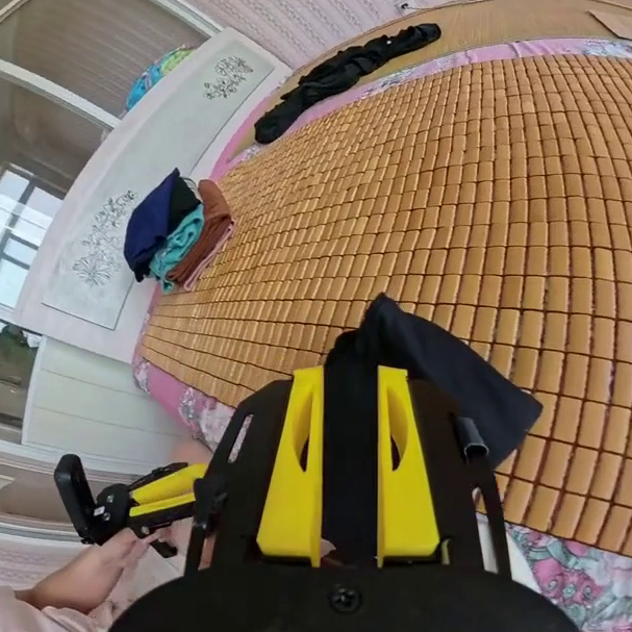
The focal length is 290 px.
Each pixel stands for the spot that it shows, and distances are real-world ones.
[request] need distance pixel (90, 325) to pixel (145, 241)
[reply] 53.7 cm
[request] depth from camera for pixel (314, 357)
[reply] 39.5 cm
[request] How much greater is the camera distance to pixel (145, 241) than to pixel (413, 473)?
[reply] 65.1 cm
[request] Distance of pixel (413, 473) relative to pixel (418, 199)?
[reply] 41.7 cm
